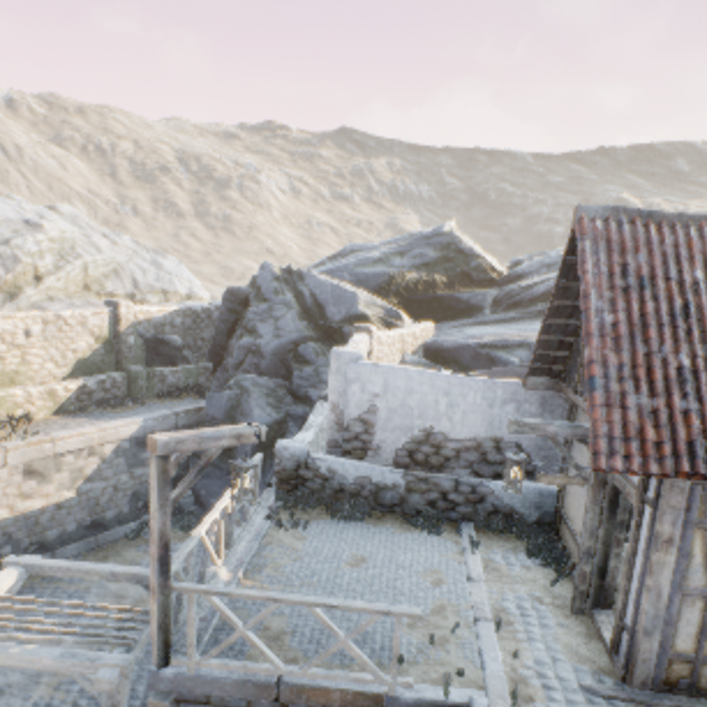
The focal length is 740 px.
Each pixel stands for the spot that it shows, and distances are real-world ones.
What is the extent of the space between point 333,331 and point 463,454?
1051 cm

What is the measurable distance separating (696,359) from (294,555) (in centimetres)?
720

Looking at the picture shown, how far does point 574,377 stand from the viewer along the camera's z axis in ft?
42.7

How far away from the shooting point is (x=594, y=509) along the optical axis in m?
10.8

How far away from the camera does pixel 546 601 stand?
11.4 m

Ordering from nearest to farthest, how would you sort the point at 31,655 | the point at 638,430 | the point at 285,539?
the point at 638,430, the point at 31,655, the point at 285,539

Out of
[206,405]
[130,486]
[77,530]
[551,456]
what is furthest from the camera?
[206,405]

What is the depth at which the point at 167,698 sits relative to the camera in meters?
8.68

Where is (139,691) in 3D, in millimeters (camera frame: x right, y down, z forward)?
(-4177, 6622, 13604)

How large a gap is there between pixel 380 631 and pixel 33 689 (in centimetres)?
779

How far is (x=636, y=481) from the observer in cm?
974

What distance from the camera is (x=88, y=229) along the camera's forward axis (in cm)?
3640

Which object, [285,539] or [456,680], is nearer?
[456,680]

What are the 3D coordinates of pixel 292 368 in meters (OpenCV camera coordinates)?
(-1.97, 0.63, 24.00)

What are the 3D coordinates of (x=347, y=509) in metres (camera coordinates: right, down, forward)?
(-0.12, 3.24, 14.79)

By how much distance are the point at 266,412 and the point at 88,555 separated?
665cm

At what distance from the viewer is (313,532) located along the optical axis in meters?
13.9

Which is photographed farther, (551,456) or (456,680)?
(551,456)

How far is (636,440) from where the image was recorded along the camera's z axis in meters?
8.69

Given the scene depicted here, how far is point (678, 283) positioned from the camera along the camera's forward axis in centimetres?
1025

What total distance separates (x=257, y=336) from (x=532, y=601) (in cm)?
1553

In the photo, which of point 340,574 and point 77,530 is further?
point 77,530

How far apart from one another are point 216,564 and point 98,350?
1470cm
